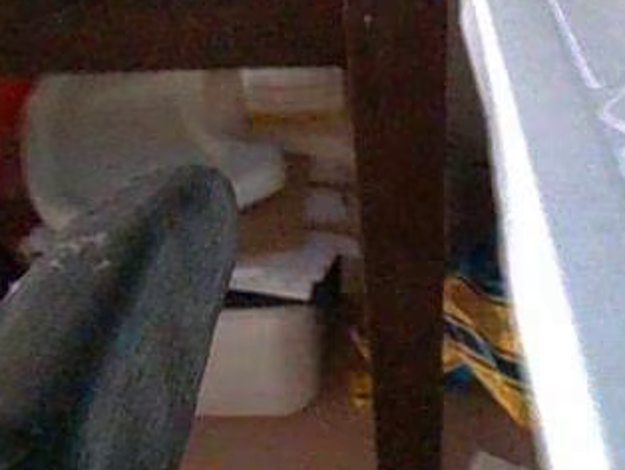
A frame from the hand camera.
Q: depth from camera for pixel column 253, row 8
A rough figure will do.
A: 46 centimetres
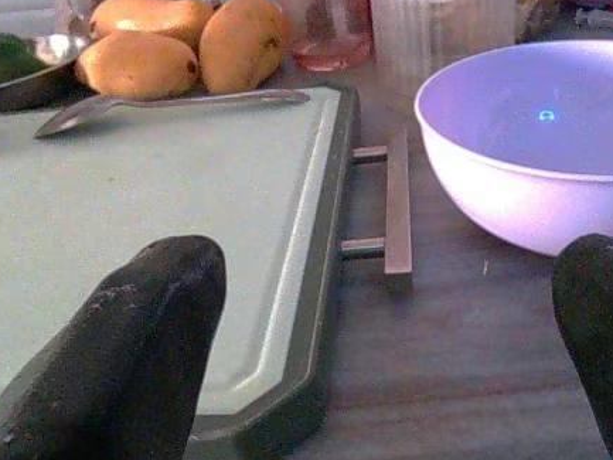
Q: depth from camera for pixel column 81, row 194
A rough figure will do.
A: 31 centimetres
